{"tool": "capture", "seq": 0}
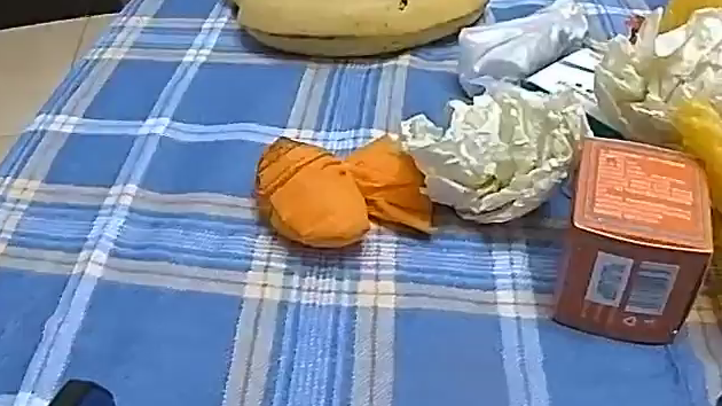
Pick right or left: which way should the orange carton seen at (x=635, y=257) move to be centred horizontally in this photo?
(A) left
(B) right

(A)

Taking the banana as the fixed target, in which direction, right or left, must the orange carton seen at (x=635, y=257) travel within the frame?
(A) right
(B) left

(B)

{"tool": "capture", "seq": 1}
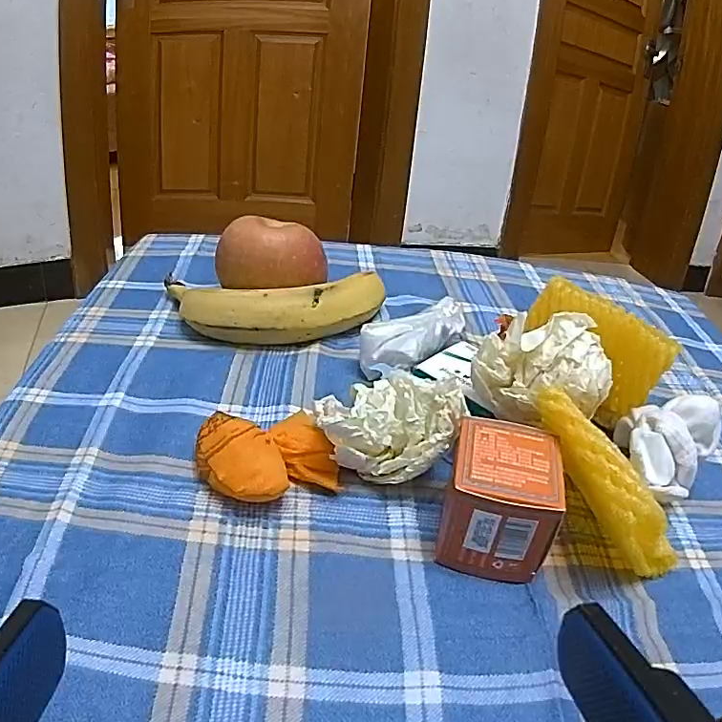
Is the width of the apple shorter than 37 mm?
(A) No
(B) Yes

(A)

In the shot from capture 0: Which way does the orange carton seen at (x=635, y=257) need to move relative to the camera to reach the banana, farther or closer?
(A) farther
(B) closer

(A)

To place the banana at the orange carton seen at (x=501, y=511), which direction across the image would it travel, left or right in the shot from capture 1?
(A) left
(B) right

(B)

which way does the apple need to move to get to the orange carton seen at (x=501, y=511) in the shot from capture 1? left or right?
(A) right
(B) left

(A)

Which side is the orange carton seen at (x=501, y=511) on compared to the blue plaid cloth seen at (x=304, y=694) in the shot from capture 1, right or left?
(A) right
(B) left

(A)

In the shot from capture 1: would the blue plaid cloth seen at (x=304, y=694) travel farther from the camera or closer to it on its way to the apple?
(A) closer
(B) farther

(B)

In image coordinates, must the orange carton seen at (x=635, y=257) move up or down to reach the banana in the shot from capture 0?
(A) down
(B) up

(B)

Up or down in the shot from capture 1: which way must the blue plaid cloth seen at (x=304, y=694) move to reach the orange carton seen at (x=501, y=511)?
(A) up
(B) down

(A)

